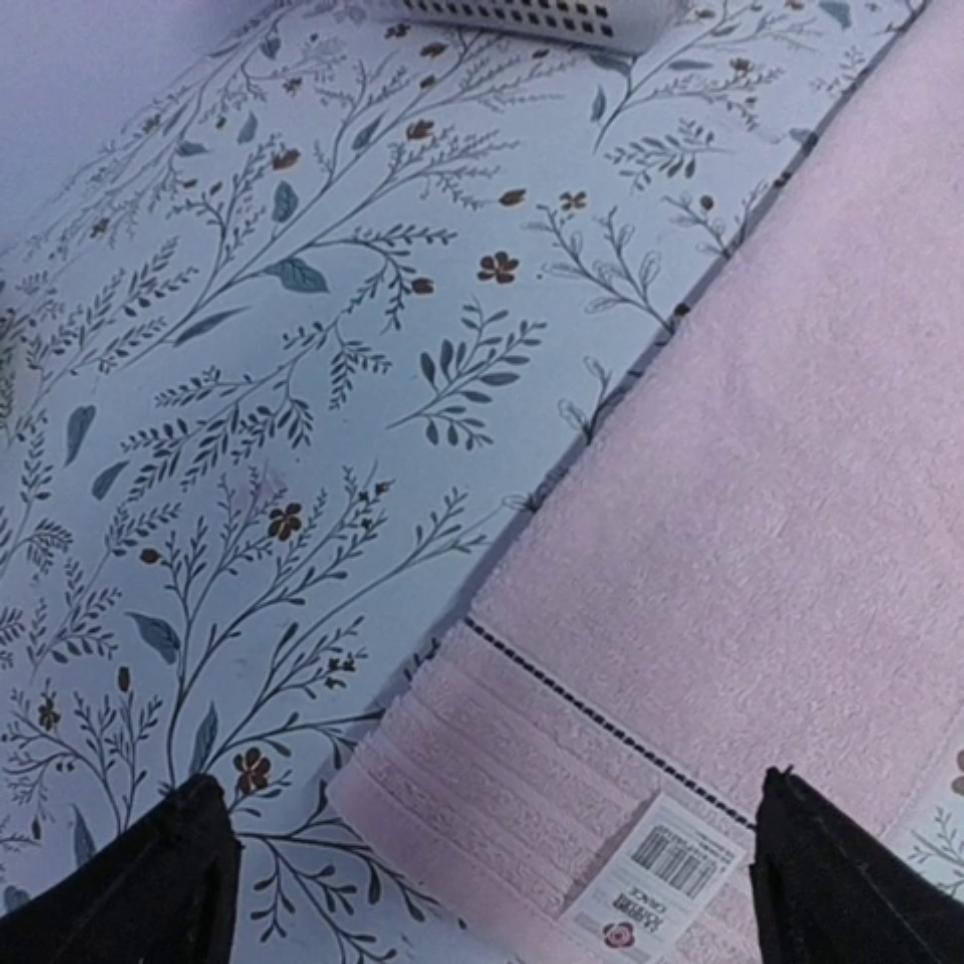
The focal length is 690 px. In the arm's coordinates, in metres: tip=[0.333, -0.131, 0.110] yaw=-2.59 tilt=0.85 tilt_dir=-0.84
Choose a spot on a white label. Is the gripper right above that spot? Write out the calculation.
White label: at (673, 862)
Going straight down, the gripper lands at: (565, 779)
Gap right in the picture ≈ 0.032 m
Gap up in the picture ≈ -0.027 m
Picture right, in the arm's axes = (cos(yaw), sin(yaw)) = (cos(-2.59), sin(-2.59)) = (-0.852, -0.524)
Picture up, in the arm's axes = (-sin(yaw), cos(yaw)) = (0.524, -0.852)
Move = gap right × picture right + gap up × picture up = 0.032 × (-0.852, -0.524) + (-0.027) × (0.524, -0.852) = (-0.041, 0.006) m
New position = tip + move = (0.333, -0.131) + (-0.041, 0.006) = (0.292, -0.125) m
Distance to move = √((-0.041)² + 0.006²) = 0.041 m
Lined up (within 0.02 m)? 0.041 ≥ 0.02, so no
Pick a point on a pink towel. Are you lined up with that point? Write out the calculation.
Pink towel: at (768, 577)
Going straight down, the gripper lands at: (565, 779)
Gap right in the picture ≈ 0.064 m
Gap up in the picture ≈ 0.057 m
Picture right, in the arm's axes = (cos(yaw), sin(yaw)) = (cos(-2.59), sin(-2.59)) = (-0.852, -0.524)
Picture up, in the arm's axes = (-sin(yaw), cos(yaw)) = (0.524, -0.852)
Move = gap right × picture right + gap up × picture up = 0.064 × (-0.852, -0.524) + 0.057 × (0.524, -0.852) = (-0.025, -0.082) m
New position = tip + move = (0.333, -0.131) + (-0.025, -0.082) = (0.308, -0.213) m
Distance to move = √((-0.025)² + (-0.082)²) = 0.086 m
Lined up (within 0.02 m)? 0.086 ≥ 0.02, so no
